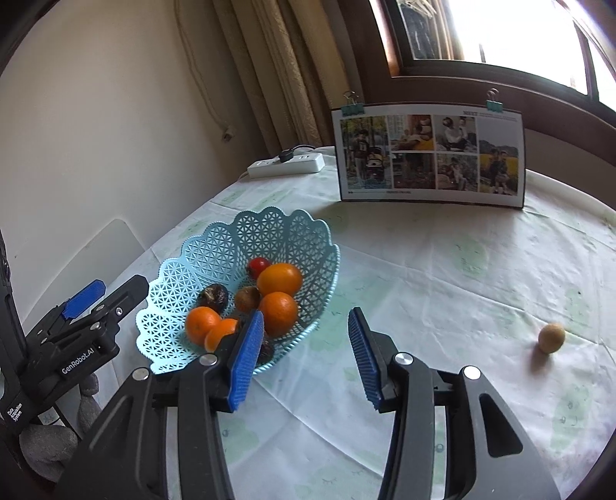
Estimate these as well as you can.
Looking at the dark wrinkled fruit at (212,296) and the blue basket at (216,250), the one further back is the blue basket.
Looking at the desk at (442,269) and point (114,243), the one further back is point (114,243).
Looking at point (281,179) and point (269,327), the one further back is point (281,179).
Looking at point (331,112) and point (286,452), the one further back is point (331,112).
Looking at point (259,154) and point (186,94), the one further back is point (259,154).
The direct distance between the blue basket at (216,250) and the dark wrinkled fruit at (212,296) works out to 0.08 meters.
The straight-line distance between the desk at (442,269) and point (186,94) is 0.86 meters.
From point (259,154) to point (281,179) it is 0.48 meters.
